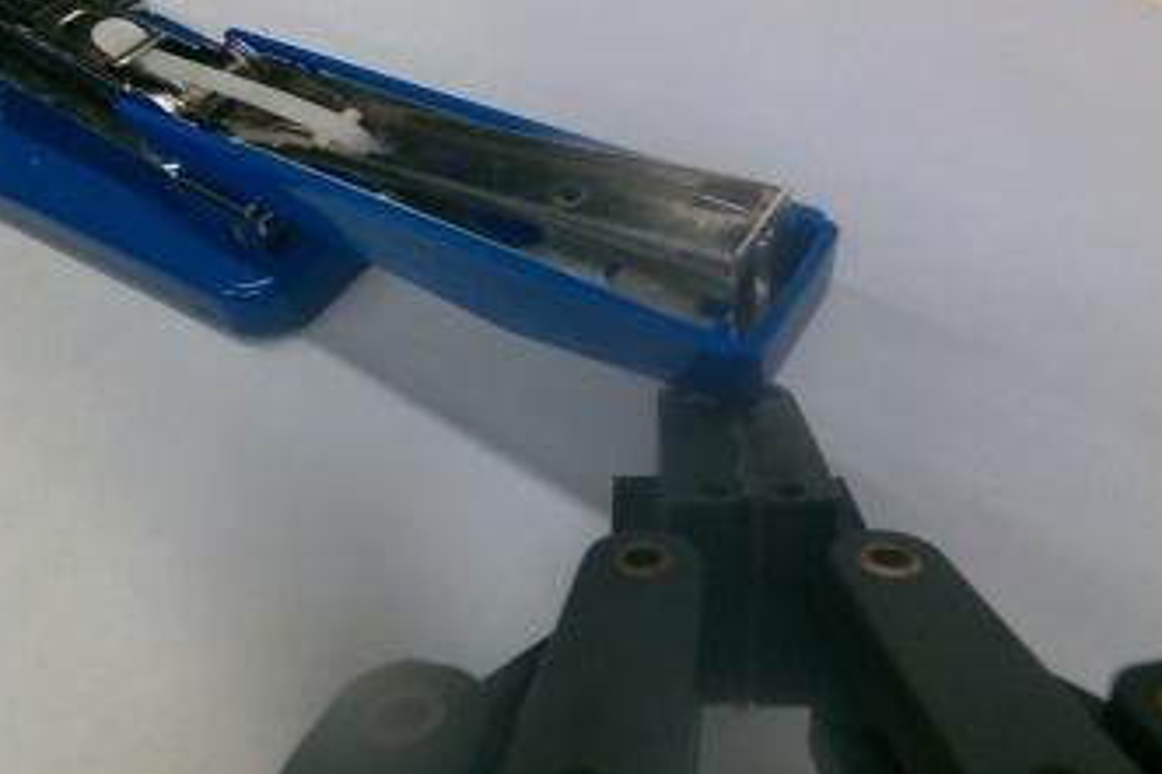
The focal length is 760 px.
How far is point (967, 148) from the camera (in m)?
0.16
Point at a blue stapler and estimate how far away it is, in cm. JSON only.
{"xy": [236, 169], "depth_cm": 11.6}
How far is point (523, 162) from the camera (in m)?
0.10
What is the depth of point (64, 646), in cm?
10.5
